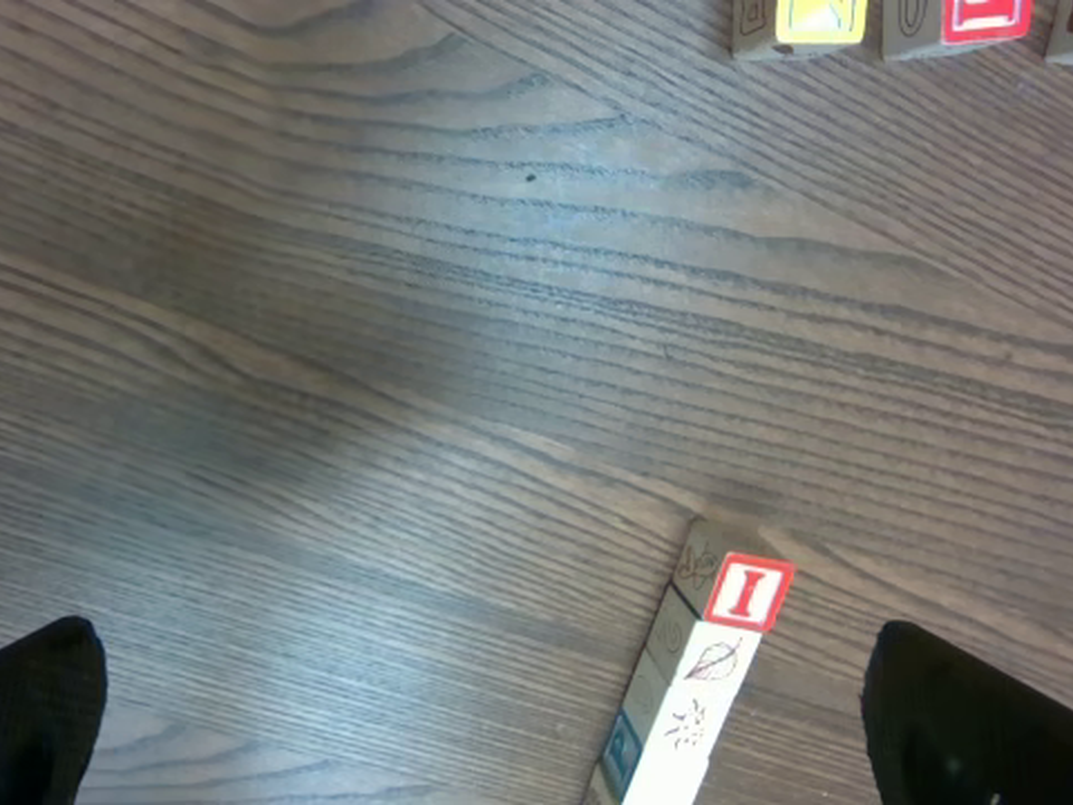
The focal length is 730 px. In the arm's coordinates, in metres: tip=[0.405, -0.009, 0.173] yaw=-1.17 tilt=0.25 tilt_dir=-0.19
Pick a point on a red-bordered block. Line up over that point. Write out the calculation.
Red-bordered block: at (752, 582)
Where the gripper would land: (402, 377)
Offset right in the picture: about 0.130 m
Offset up in the picture: about -0.076 m
Picture right, in the arm's axes = (cos(yaw), sin(yaw)) = (cos(-1.17), sin(-1.17)) = (0.390, -0.921)
Picture up, in the arm's axes = (-sin(yaw), cos(yaw)) = (0.921, 0.390)
Move = offset right * picture right + offset up * picture up = 0.130 * (0.390, -0.921) + (-0.076) * (0.921, 0.390) = (-0.019, -0.149) m
Goal = tip + move = (0.405, -0.009) + (-0.019, -0.149) = (0.386, -0.158) m
Length of the move = sqrt((-0.019)^2 + (-0.149)^2) = 0.150 m
Lined up before moving (within 0.02 m)? 0.150 >= 0.02, so no
